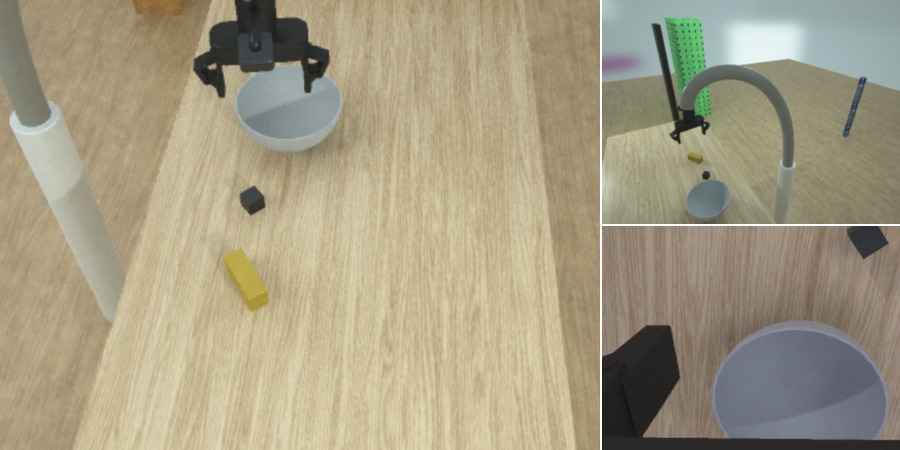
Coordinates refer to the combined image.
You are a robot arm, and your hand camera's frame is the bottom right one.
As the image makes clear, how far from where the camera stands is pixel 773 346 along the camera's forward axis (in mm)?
425

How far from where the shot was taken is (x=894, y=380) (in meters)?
0.420

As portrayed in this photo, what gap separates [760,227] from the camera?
0.370 m

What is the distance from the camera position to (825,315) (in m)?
0.400

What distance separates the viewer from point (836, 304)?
0.391m

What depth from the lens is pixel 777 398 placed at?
456 millimetres
